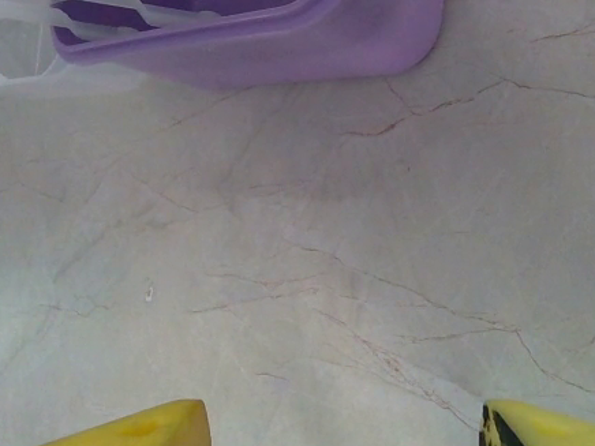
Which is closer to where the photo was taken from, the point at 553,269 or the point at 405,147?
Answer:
the point at 553,269
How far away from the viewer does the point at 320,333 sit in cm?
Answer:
22.2 cm
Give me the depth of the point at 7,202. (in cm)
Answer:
39.2 cm
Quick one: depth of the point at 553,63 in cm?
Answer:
17.2 cm
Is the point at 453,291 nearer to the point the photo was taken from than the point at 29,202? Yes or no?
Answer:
yes
